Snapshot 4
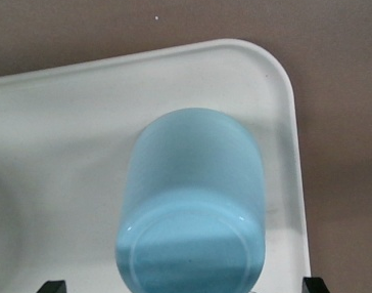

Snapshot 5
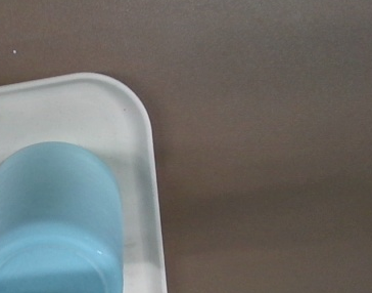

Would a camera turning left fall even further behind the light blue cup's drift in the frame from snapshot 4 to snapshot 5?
No
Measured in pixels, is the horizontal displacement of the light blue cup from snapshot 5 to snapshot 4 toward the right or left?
Right
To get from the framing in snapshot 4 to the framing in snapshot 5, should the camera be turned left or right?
Right
